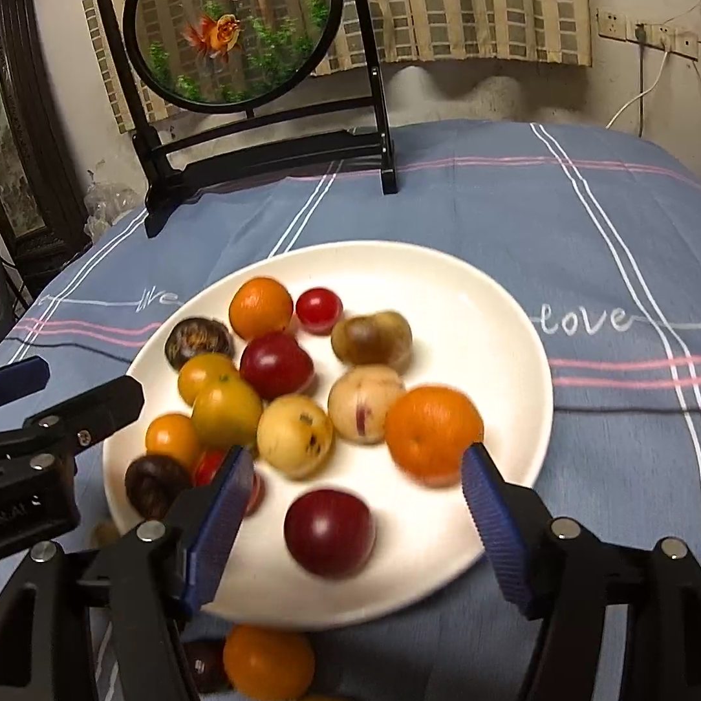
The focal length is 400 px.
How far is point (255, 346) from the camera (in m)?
0.216
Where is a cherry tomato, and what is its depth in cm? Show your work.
Pixel: (319, 308)
Opposite edges: (304, 329), (331, 290)
Size in the image = √((331 − 304)² + (329 − 290)²) = 47 px
True size ≈ 3.0 cm
Distance from the camera = focal length × true size ÷ size in the image = 400 × 3.0 ÷ 47 = 25.5 cm
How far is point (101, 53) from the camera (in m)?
0.819
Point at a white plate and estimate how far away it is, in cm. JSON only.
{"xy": [478, 343], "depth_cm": 22.9}
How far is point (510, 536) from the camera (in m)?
0.077
